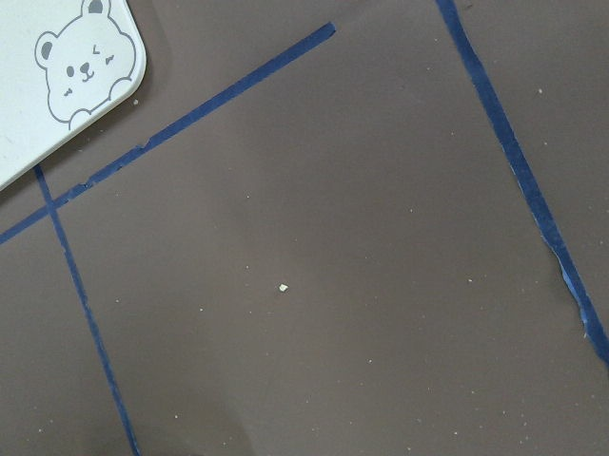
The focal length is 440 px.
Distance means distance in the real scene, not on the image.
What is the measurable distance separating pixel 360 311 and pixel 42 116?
359 mm

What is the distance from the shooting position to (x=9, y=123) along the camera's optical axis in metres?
0.449

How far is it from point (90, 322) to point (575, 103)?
43.8 centimetres

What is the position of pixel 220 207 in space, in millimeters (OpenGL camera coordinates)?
(-71, 16, -364)

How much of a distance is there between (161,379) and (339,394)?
0.169 meters

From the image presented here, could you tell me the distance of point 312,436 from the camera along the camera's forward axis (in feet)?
1.130

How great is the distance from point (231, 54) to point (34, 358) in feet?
1.223

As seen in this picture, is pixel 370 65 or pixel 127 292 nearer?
pixel 370 65

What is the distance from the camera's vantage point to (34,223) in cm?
44.8

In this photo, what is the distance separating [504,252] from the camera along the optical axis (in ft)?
0.936

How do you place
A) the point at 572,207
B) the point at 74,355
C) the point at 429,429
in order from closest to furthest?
1. the point at 572,207
2. the point at 429,429
3. the point at 74,355

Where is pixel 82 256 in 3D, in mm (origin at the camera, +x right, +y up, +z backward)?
(-216, -29, -425)

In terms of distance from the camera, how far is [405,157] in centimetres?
30.5

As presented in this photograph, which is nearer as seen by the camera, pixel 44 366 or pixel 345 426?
pixel 345 426

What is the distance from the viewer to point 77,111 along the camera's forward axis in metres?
0.411

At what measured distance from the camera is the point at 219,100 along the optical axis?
1.173ft

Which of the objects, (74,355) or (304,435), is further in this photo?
(74,355)

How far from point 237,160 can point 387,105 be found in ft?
0.413

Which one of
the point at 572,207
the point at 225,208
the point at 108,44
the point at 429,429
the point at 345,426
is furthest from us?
the point at 108,44

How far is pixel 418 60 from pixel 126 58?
0.830 feet

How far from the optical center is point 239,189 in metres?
0.356

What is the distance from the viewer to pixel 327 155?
32.6 cm

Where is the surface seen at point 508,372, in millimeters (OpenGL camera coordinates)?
(133, -96, -289)
